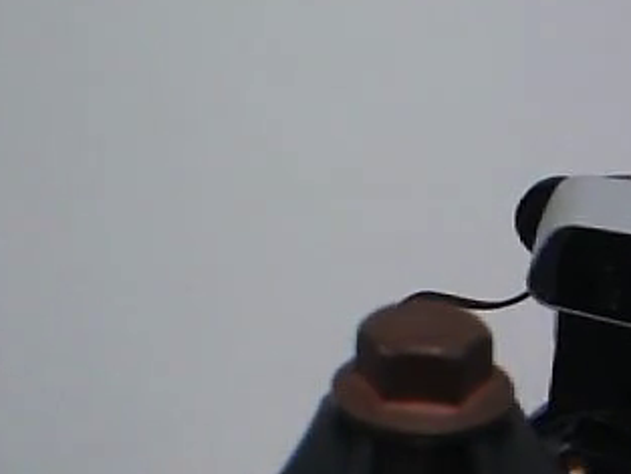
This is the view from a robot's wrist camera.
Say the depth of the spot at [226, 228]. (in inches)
29.7 in

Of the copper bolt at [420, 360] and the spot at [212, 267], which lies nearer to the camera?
The copper bolt at [420, 360]

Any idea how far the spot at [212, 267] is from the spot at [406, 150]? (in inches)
6.9 in

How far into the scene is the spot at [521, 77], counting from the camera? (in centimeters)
67.4 cm

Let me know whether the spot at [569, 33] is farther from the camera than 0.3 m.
Yes

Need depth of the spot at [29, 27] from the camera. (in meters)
0.734 m

